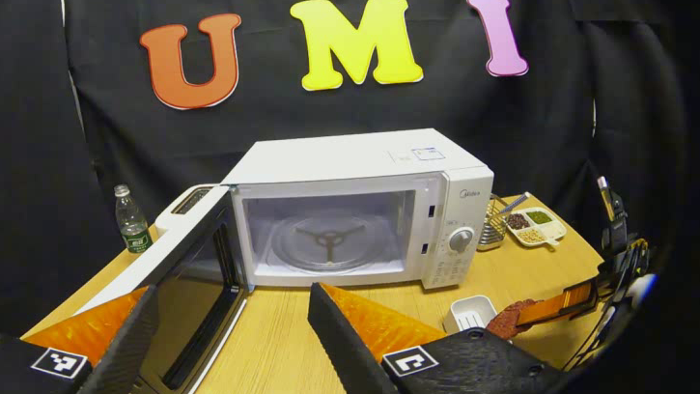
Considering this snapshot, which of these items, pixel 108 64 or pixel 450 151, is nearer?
pixel 450 151

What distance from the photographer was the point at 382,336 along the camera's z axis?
0.354 ft

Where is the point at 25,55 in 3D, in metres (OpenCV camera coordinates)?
(-0.811, -0.409, 0.374)

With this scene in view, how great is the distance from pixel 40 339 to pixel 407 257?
49.2cm

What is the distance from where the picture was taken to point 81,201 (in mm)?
656

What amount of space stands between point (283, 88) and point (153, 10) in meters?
0.469

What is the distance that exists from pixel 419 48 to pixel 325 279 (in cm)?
70.3

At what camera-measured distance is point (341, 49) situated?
0.734 metres

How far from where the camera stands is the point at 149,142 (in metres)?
0.716

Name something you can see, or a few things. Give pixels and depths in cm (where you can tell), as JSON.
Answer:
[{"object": "glass turntable", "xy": [324, 242]}, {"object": "open door", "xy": [182, 295], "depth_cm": 29.2}, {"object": "plastic bottle", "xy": [129, 218], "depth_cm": 47.1}, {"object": "microwave oven", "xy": [359, 209], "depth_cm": 68.6}, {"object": "food", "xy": [509, 320]}, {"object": "white dish", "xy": [470, 311], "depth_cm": 44.1}]

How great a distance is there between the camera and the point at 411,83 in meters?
0.799

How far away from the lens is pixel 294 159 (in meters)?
0.510

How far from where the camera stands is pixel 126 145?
0.709 metres

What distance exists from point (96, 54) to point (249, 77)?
1.571ft

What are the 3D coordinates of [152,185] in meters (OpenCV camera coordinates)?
(-0.587, -0.025, 0.786)

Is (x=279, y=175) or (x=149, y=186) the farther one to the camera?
(x=149, y=186)

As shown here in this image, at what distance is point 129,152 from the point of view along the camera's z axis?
72.3cm
